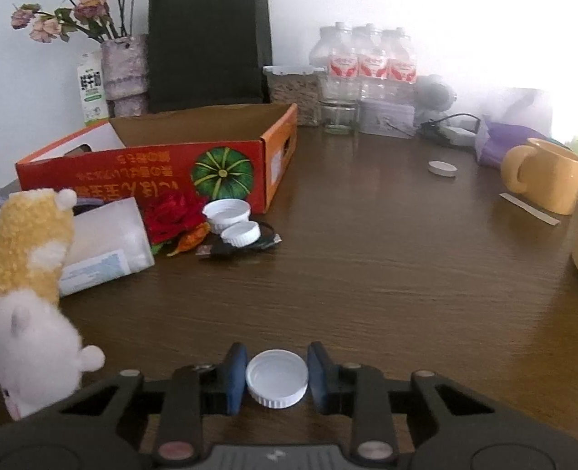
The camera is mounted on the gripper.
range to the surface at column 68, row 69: 76.2 centimetres
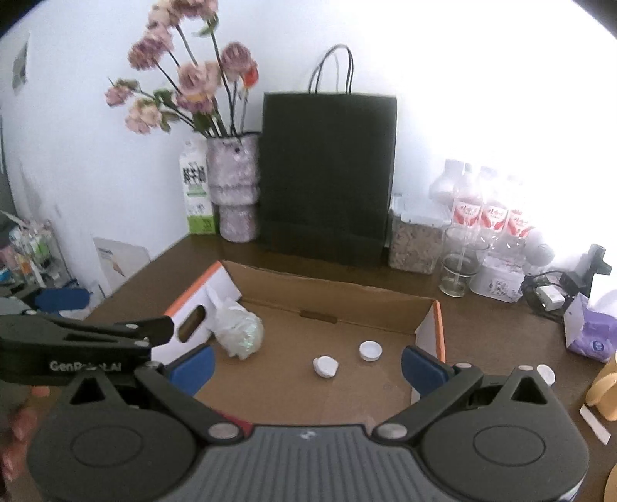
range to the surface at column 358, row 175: 47.6 centimetres
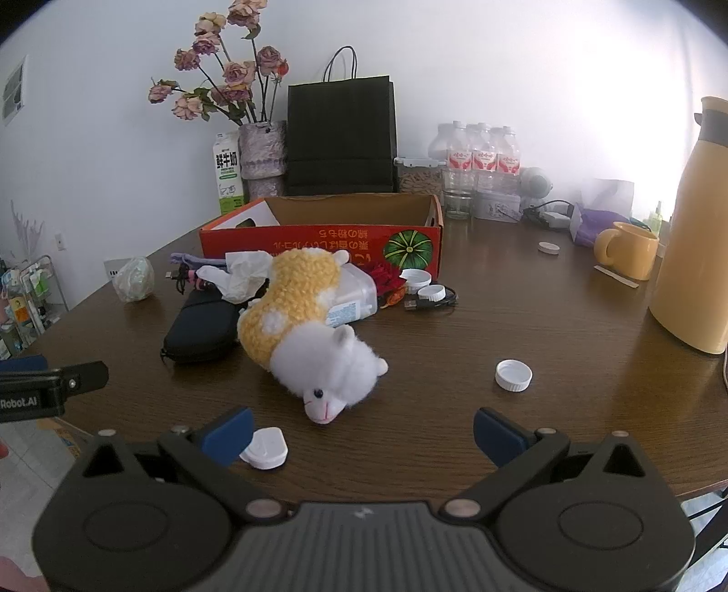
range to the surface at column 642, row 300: 37.4 centimetres
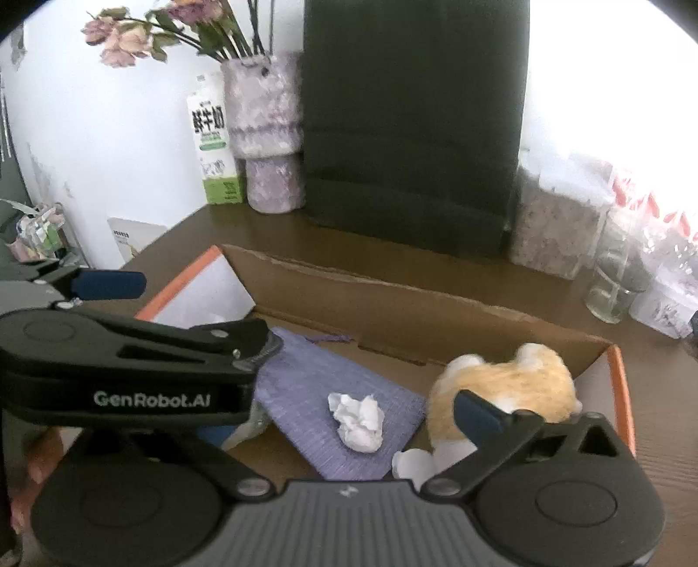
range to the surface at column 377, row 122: 31.5 centimetres
